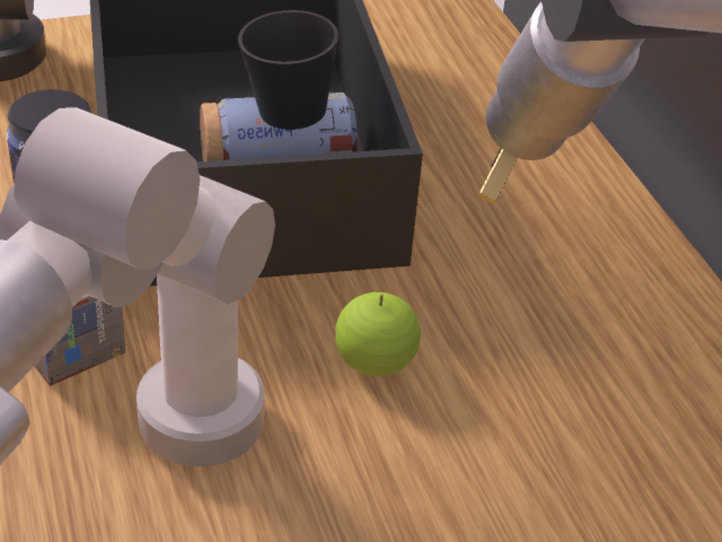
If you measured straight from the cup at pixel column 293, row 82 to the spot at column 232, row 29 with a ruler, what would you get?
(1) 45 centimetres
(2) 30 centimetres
2
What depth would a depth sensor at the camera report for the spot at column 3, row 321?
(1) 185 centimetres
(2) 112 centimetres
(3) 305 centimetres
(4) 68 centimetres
4
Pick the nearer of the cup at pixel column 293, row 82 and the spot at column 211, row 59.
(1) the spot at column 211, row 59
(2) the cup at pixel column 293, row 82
2
